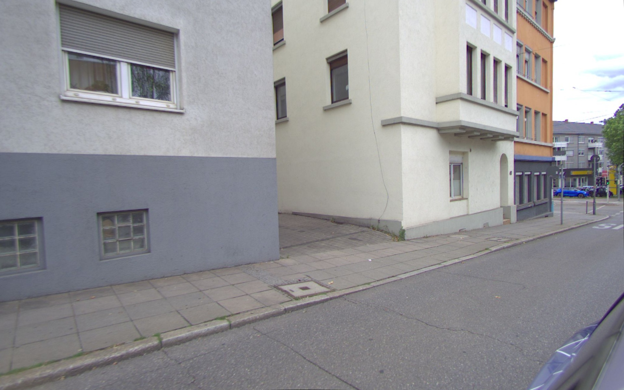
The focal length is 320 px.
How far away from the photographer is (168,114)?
541cm

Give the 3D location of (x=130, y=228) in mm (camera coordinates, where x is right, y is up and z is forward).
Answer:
(-2838, -574, 5163)

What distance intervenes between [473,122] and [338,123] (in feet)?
15.7

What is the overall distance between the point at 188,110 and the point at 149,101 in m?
0.62

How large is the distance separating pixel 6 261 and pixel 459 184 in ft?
45.6

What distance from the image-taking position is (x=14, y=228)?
429cm

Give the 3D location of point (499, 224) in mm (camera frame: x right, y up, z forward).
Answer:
(8792, -1447, 14809)

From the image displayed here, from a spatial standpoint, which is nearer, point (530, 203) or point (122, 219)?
point (122, 219)

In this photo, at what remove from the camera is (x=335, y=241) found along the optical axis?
29.3 ft

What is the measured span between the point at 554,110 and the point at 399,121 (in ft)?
57.9

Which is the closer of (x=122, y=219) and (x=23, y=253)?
(x=23, y=253)

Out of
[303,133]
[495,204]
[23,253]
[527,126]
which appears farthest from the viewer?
[527,126]

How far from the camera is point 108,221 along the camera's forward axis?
198 inches

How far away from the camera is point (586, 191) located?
50.1 metres

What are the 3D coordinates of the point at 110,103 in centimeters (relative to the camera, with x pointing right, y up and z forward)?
(-298, 127, 485)

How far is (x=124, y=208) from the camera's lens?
500 cm

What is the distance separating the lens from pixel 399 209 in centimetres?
1026

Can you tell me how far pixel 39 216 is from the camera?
435 cm

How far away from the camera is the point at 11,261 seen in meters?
4.40

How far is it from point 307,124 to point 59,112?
975cm

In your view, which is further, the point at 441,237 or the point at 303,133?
the point at 303,133

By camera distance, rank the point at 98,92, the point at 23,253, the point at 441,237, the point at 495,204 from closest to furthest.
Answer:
the point at 23,253
the point at 98,92
the point at 441,237
the point at 495,204

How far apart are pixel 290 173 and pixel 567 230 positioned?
1216cm
